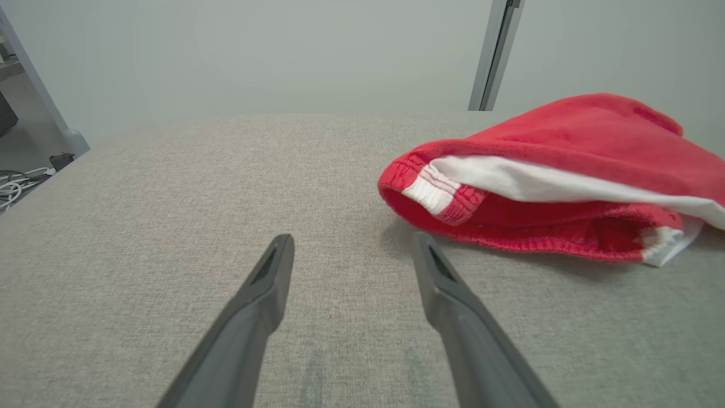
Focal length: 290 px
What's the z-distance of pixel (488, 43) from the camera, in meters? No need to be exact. 0.65
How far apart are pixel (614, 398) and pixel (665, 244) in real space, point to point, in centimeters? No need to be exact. 8
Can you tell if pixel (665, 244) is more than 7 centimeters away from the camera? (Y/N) Y
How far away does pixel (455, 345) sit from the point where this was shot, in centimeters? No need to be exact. 7
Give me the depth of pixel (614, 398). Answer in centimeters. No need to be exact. 13
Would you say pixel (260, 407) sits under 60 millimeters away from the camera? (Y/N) N
